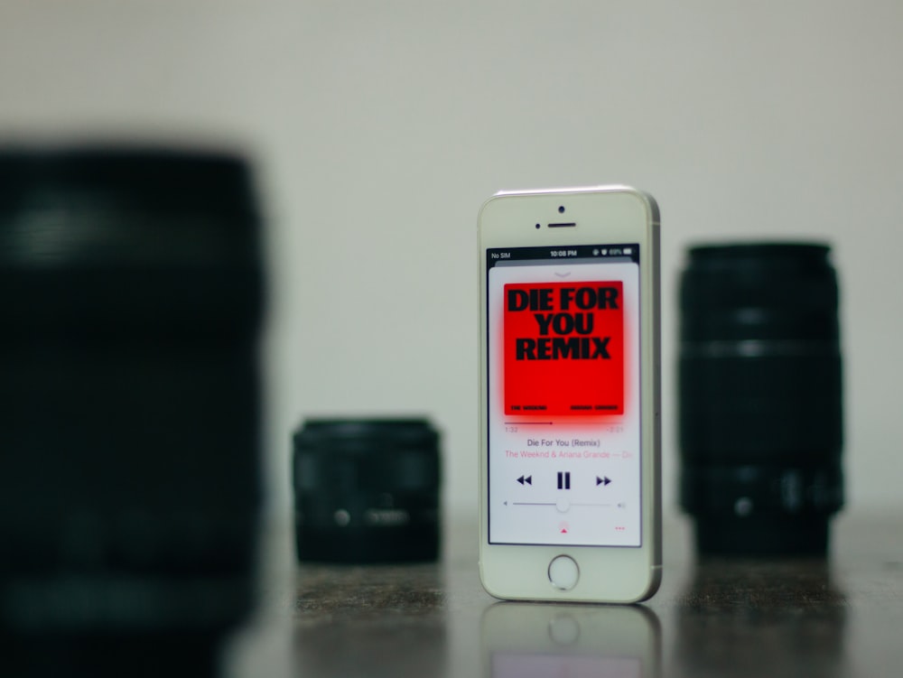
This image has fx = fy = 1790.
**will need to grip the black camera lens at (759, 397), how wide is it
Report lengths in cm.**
6.1

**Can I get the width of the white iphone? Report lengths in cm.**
5.5

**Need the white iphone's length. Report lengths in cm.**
12.7

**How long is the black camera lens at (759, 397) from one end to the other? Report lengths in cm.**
11.5

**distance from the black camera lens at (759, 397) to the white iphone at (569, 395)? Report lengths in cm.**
13.1

